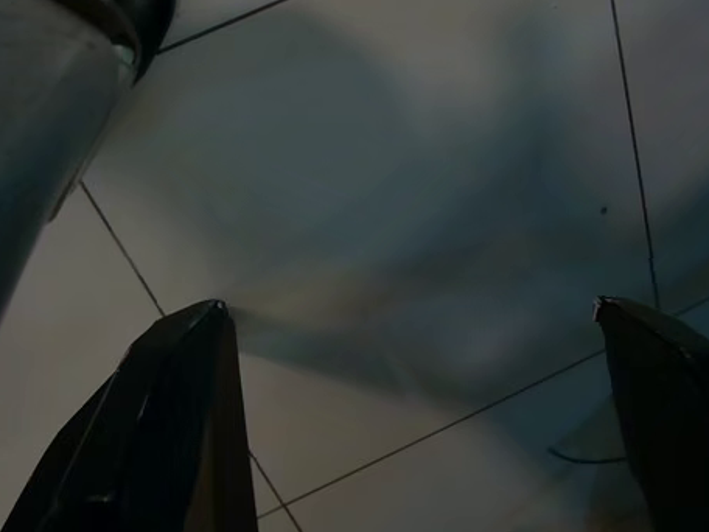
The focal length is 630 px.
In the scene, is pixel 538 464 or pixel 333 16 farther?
pixel 538 464

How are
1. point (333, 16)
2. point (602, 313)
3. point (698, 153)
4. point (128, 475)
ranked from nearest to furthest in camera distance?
point (128, 475) → point (602, 313) → point (333, 16) → point (698, 153)

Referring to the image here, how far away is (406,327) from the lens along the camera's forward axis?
80.2 cm

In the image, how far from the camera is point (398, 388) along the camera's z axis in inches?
32.22

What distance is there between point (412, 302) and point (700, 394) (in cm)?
71.4

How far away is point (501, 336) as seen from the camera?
83.1 cm

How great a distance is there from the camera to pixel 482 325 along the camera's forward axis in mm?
823

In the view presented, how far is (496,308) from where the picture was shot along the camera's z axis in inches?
32.27

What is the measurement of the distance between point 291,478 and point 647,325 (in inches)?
30.11

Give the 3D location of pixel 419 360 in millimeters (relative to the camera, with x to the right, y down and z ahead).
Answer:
(83, 120, 816)

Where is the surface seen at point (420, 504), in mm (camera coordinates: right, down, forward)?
(93, 333, 900)

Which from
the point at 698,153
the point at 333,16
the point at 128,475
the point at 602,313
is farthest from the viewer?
the point at 698,153

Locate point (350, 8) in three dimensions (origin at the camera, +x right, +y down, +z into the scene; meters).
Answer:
(-0.003, -0.235, 0.559)

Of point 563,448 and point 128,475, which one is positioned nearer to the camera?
point 128,475

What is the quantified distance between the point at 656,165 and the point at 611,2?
0.765 feet

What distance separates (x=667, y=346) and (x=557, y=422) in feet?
2.88

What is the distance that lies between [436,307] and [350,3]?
39.5cm

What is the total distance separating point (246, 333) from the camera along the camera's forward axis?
711mm

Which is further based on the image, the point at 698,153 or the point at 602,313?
the point at 698,153

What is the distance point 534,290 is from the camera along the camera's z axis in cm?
82.1

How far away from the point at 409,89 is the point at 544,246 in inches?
12.14

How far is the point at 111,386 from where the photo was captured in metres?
0.08

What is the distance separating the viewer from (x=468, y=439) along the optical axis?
879 mm
